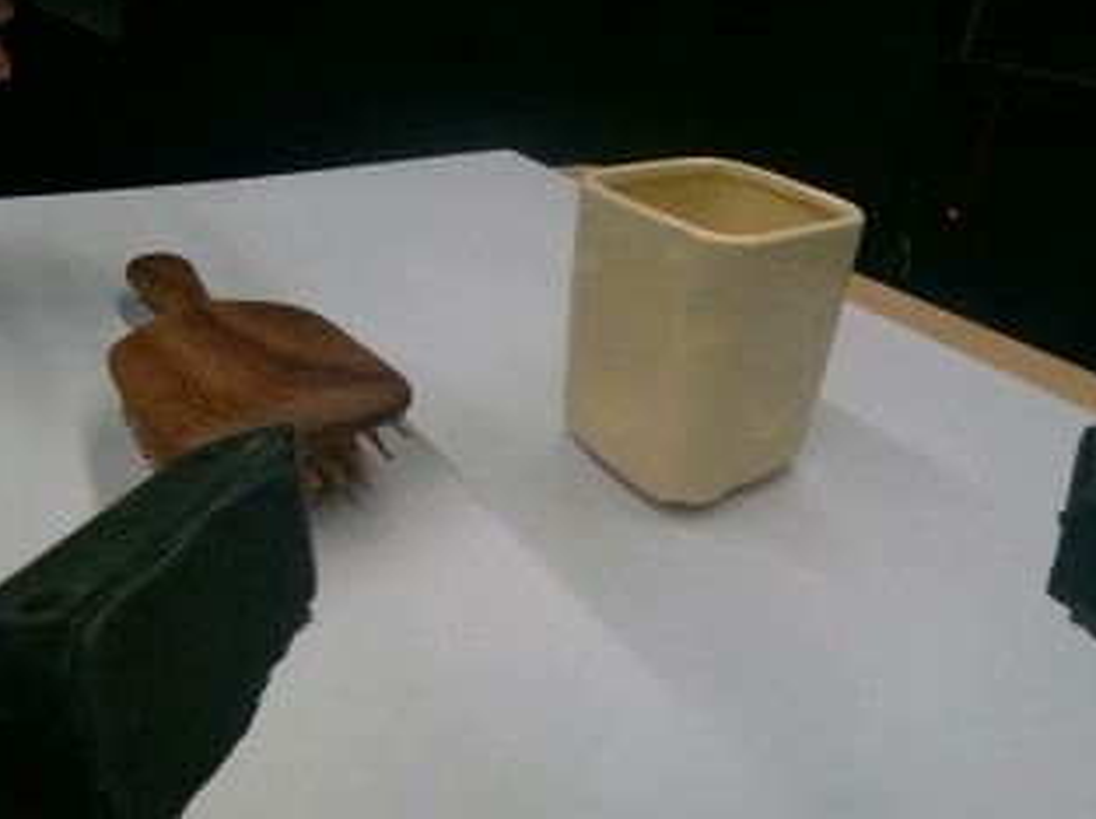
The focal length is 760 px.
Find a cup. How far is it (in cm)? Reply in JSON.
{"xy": [716, 246], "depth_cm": 22.6}
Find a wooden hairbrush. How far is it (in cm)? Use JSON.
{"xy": [236, 365], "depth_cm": 25.5}
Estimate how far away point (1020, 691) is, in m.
0.227
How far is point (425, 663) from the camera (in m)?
0.219
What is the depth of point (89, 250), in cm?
43.6
